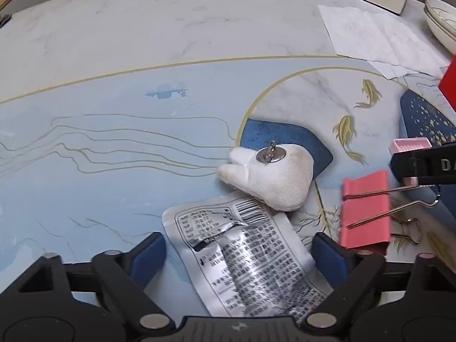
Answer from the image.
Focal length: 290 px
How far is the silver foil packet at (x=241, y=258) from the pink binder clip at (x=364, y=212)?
7.9 centimetres.

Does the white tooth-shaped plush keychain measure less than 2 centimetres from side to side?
No.

